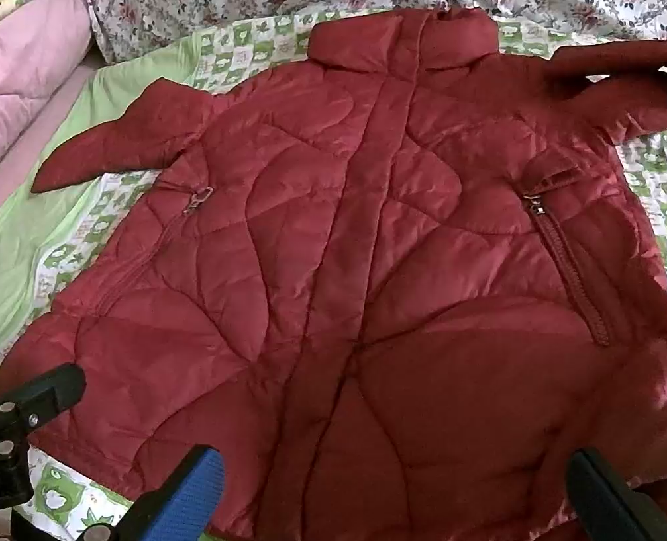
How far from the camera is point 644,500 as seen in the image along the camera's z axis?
2.37 inches

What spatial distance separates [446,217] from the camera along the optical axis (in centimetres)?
30.3

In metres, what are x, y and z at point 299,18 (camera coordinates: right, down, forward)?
(-0.072, -0.430, 0.595)

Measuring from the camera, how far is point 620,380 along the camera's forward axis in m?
0.135

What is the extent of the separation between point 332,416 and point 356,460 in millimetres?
35

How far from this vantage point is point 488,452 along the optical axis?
0.148 metres

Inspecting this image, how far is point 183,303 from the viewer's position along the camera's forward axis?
0.309m

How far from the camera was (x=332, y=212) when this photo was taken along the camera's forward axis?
1.103ft

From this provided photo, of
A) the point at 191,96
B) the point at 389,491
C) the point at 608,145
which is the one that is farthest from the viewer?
the point at 191,96

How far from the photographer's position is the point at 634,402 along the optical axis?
0.376ft

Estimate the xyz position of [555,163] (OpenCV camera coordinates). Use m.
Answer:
(0.180, -0.096, 0.297)

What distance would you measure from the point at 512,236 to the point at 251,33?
0.606 m

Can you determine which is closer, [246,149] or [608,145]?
[608,145]

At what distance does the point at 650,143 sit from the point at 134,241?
1.826 feet

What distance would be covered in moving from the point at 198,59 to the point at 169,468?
705mm

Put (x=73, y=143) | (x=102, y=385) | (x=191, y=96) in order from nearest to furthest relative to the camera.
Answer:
(x=102, y=385), (x=191, y=96), (x=73, y=143)

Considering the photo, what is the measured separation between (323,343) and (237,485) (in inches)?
4.25

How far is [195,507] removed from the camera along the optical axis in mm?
89

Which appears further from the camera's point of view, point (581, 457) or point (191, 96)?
point (191, 96)

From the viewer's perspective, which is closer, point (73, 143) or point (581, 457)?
point (581, 457)

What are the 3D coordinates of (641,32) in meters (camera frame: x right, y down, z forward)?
(0.462, -0.414, 0.431)

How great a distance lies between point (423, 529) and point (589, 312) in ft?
0.522

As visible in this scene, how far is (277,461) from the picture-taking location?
0.212 meters
